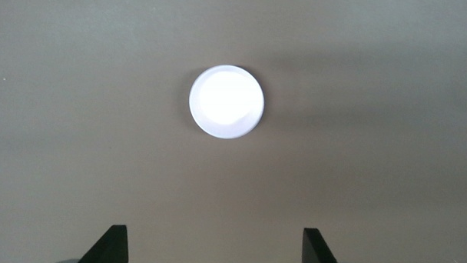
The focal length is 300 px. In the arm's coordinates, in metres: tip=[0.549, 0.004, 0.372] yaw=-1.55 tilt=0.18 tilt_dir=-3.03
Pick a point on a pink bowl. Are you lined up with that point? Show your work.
Pink bowl: at (226, 101)
Going straight down, the gripper lands at: (224, 112)
Offset right in the picture ≈ 0.005 m
Offset up in the picture ≈ 0.019 m
Picture right, in the arm's axes = (cos(yaw), sin(yaw)) = (cos(-1.55), sin(-1.55)) = (0.021, -1.000)
Picture up, in the arm's axes = (-sin(yaw), cos(yaw)) = (1.000, 0.021)
Move = offset right * picture right + offset up * picture up = 0.005 * (0.021, -1.000) + 0.019 * (1.000, 0.021) = (0.019, -0.005) m
Target = tip + move = (0.549, 0.004) + (0.019, -0.005) = (0.568, -0.001) m
Length of the move = sqrt(0.019^2 + (-0.005)^2) = 0.01965 m
Lined up (within 0.02 m)? 0.01965 < 0.02, so yes
